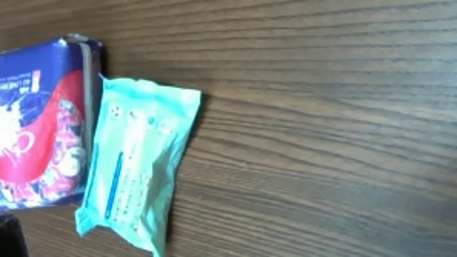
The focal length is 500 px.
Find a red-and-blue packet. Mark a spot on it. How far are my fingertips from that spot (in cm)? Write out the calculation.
Where the fingertips would meet: at (263, 244), depth ~ 9.5 cm
Red-and-blue packet: at (25, 91), depth ~ 37.6 cm
Forward = object depth - fingertip depth = 37.6 - 9.5 = 28.1 cm
Right of the fingertips ~ -18.1 cm
Down from the fingertips ~ -1.1 cm
Straight-line distance = sqrt(forward**2 + right**2 + down**2) = sqrt(28.1**2 + (-18.1)**2 + (-1.1)**2) = 33.4 cm
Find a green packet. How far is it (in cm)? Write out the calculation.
Location: (148, 111)
Edges: (121, 238), (153, 84)
Span in pixels = sqrt((153 - 121)**2 + (238 - 84)**2) = 157 px
Actual span ~ 11.4 cm
Distance from the camera = focal length * actual span / span in pixels = 500 * 11.4 / 157 = 36.3 cm
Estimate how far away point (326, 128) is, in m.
0.336
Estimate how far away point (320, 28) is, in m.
0.345
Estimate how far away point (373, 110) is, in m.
0.325
